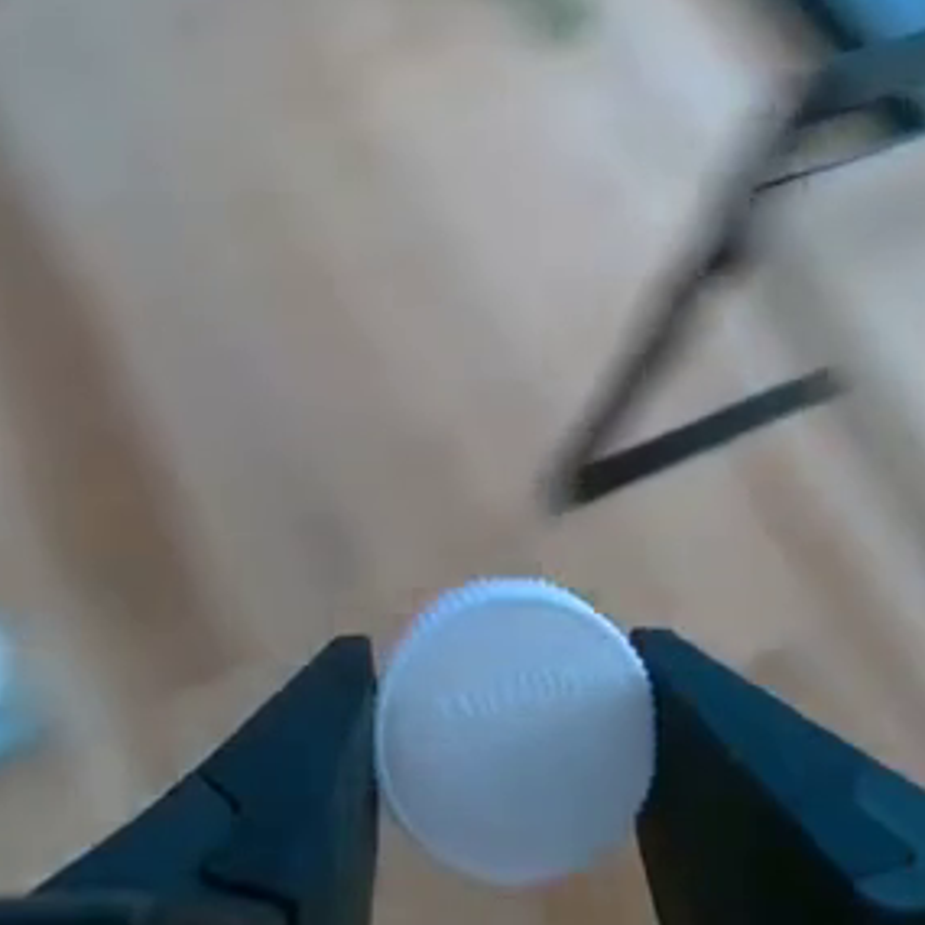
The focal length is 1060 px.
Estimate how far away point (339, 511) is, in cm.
34.2
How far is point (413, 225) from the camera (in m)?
0.391
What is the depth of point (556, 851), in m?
0.093
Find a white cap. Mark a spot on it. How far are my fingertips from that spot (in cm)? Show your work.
Where the fingertips would meet: at (509, 677), depth ≈ 10.9 cm
White cap: at (511, 738), depth ≈ 9.4 cm
Ahead = object depth - fingertip depth = 9.4 - 10.9 = -1.5 cm
Right of the fingertips ≈ -0.1 cm
Down from the fingertips ≈ 0.3 cm
Distance = √(ahead² + right² + down²) = √((-1.5)² + (-0.1)² + 0.3²) = 1.5 cm
